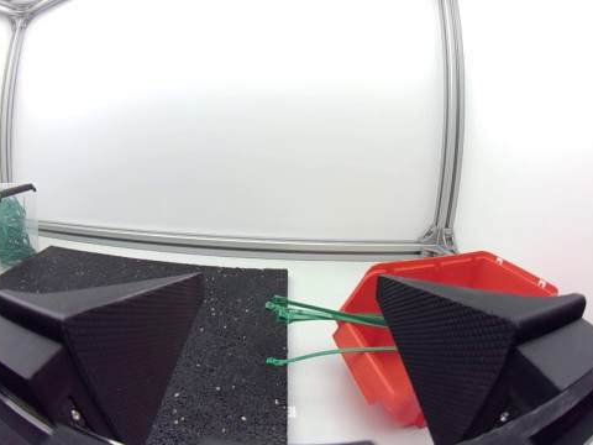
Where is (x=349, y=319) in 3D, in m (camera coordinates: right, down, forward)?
(0.055, 0.103, 0.281)

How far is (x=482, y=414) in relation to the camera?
4.1 cm

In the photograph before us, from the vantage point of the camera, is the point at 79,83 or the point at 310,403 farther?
the point at 79,83

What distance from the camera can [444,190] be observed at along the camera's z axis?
594 millimetres

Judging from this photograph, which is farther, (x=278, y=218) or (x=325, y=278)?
(x=278, y=218)

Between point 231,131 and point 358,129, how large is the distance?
281mm

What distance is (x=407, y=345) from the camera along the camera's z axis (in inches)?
3.18

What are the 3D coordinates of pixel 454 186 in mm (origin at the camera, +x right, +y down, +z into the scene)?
(369, -81, 580)

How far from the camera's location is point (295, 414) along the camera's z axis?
0.753 ft

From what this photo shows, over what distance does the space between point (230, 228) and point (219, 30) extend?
46.7 centimetres

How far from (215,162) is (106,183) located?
1.024ft

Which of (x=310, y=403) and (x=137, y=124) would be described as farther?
(x=137, y=124)

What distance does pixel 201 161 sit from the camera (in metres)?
0.599

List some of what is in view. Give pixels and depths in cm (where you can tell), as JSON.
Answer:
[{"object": "red box", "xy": [477, 273], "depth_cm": 32.2}, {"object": "cable ties", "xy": [318, 314]}]

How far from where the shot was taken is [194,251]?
0.606 m

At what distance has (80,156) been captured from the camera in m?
0.580

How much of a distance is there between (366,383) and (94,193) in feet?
2.464

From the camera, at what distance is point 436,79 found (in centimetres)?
55.1
